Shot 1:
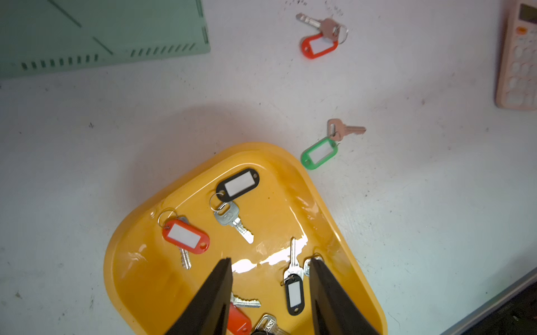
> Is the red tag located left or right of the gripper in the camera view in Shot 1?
Left
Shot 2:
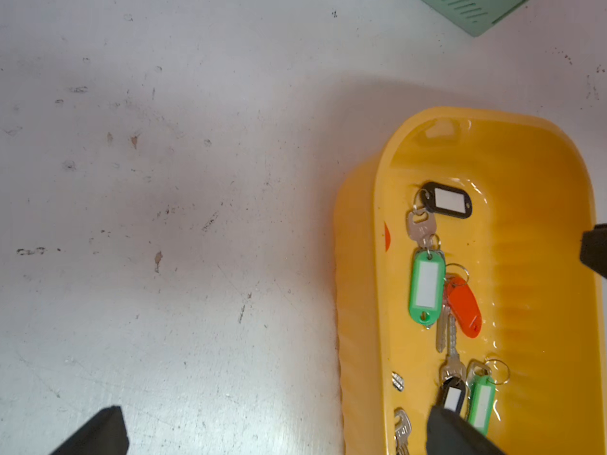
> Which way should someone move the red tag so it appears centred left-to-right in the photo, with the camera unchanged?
Left
